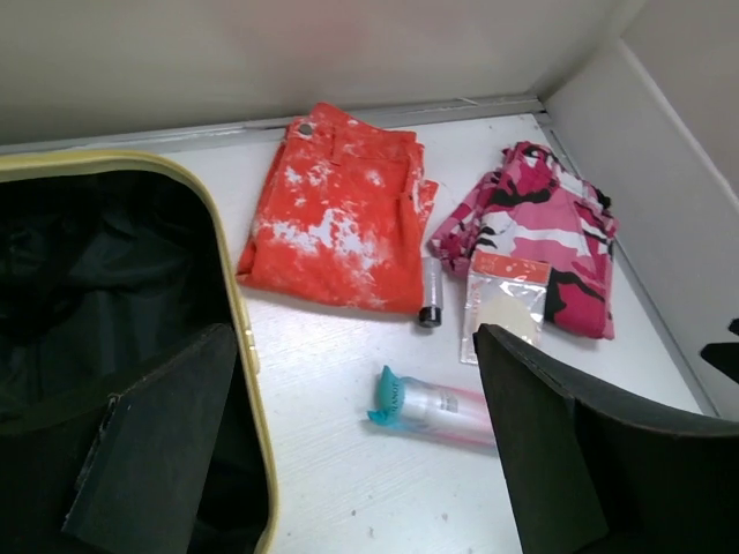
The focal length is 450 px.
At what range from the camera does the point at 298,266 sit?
542 mm

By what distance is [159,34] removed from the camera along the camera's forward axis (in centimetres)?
48.0

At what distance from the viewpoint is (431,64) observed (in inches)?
27.46

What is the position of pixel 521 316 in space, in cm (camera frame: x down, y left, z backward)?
(4.6, -20.4, -62.1)

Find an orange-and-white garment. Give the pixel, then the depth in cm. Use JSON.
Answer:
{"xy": [335, 219], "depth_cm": 58.4}

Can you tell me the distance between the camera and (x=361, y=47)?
0.612 metres

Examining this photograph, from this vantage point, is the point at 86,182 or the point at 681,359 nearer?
the point at 86,182

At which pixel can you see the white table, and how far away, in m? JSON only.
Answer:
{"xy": [346, 496], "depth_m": 0.491}

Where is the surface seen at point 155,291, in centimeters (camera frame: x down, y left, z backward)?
(0.9, 24.2, -50.1)

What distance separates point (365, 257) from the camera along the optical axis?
57.9cm

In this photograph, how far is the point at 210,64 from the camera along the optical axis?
0.540 meters

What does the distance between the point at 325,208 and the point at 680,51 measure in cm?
62.9

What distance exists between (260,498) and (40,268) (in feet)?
1.034

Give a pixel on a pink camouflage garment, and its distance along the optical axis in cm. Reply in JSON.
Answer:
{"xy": [543, 231], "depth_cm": 69.1}

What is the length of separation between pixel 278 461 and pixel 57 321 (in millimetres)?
273

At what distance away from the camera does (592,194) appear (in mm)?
754

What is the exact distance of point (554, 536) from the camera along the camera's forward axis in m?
0.090

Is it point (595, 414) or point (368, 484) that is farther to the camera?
point (368, 484)

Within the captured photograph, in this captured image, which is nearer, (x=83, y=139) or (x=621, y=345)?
(x=83, y=139)

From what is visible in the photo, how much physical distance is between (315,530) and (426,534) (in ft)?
0.413
